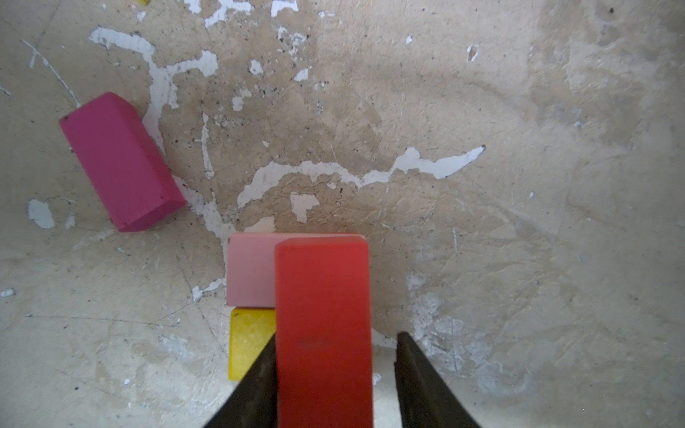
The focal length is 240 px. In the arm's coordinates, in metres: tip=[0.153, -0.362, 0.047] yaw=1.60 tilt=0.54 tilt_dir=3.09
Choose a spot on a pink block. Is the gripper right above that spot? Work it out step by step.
Pink block: pixel (250, 274)
Going straight down, the gripper lands at: (338, 350)
Offset right in the picture ≈ -0.037 m
Offset up in the picture ≈ 0.026 m
Picture right, in the arm's axes = (cos(yaw), sin(yaw)) = (cos(1.60), sin(1.60)) = (-0.029, 1.000)
Picture up, in the arm's axes = (-sin(yaw), cos(yaw)) = (-1.000, -0.029)
Move = offset right × picture right + offset up × picture up = -0.037 × (-0.029, 1.000) + 0.026 × (-1.000, -0.029) = (-0.025, -0.038) m
New position = tip + move = (0.153, -0.362) + (-0.025, -0.038) = (0.128, -0.400) m
Distance to move = √((-0.025)² + (-0.038)²) = 0.045 m
Lined up (within 0.02 m)? 0.045 ≥ 0.02, so no
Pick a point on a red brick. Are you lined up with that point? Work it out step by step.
Red brick: pixel (322, 296)
Going straight down, the gripper lands at: (338, 350)
Offset right in the picture ≈ -0.006 m
Offset up in the picture ≈ 0.026 m
Picture right, in the arm's axes = (cos(yaw), sin(yaw)) = (cos(1.60), sin(1.60)) = (-0.029, 1.000)
Picture up, in the arm's axes = (-sin(yaw), cos(yaw)) = (-1.000, -0.029)
Move = offset right × picture right + offset up × picture up = -0.006 × (-0.029, 1.000) + 0.026 × (-1.000, -0.029) = (-0.026, -0.007) m
New position = tip + move = (0.153, -0.362) + (-0.026, -0.007) = (0.127, -0.369) m
Distance to move = √((-0.026)² + (-0.007)²) = 0.027 m
Lined up (within 0.02 m)? 0.027 ≥ 0.02, so no
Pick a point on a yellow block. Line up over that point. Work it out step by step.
Yellow block: pixel (250, 344)
Going straight down, the gripper lands at: (338, 350)
Offset right in the picture ≈ -0.036 m
Offset up in the picture ≈ -0.001 m
Picture right, in the arm's axes = (cos(yaw), sin(yaw)) = (cos(1.60), sin(1.60)) = (-0.029, 1.000)
Picture up, in the arm's axes = (-sin(yaw), cos(yaw)) = (-1.000, -0.029)
Move = offset right × picture right + offset up × picture up = -0.036 × (-0.029, 1.000) + (-0.001) × (-1.000, -0.029) = (0.002, -0.036) m
New position = tip + move = (0.153, -0.362) + (0.002, -0.036) = (0.155, -0.398) m
Distance to move = √(0.002² + (-0.036)²) = 0.036 m
Lined up already (within 0.02 m)? 0.036 ≥ 0.02, so no
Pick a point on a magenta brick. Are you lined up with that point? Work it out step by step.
Magenta brick: pixel (122, 163)
Going straight down, the gripper lands at: (338, 350)
Offset right in the picture ≈ -0.104 m
Offset up in the picture ≈ 0.074 m
Picture right, in the arm's axes = (cos(yaw), sin(yaw)) = (cos(1.60), sin(1.60)) = (-0.029, 1.000)
Picture up, in the arm's axes = (-sin(yaw), cos(yaw)) = (-1.000, -0.029)
Move = offset right × picture right + offset up × picture up = -0.104 × (-0.029, 1.000) + 0.074 × (-1.000, -0.029) = (-0.071, -0.106) m
New position = tip + move = (0.153, -0.362) + (-0.071, -0.106) = (0.082, -0.468) m
Distance to move = √((-0.071)² + (-0.106)²) = 0.128 m
Lined up (within 0.02 m)? 0.128 ≥ 0.02, so no
